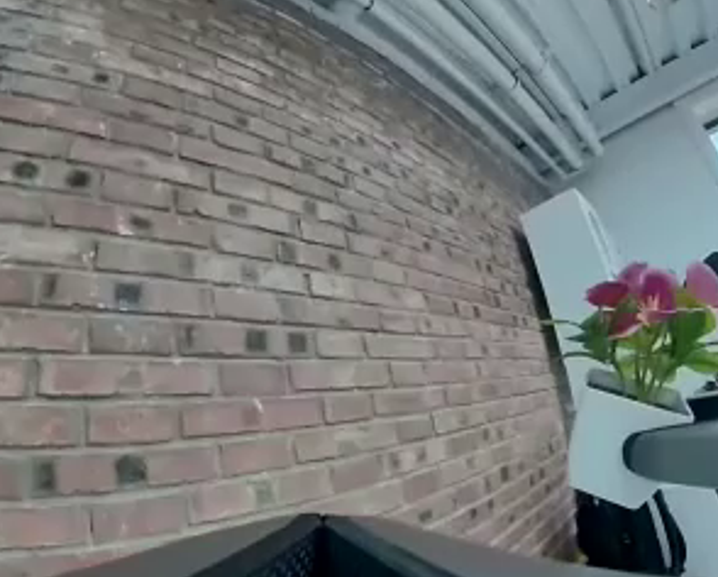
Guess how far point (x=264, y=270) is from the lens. That's 63.4 cm.
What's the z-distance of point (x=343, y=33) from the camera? 129.2 cm.
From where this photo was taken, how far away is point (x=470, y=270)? Point (x=470, y=270) sits about 117.7 cm away.
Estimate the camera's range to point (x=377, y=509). Maybe 59.6 cm.
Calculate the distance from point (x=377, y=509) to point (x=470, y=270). roughly 80.8 cm
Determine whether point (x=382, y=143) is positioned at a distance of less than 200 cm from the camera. Yep.
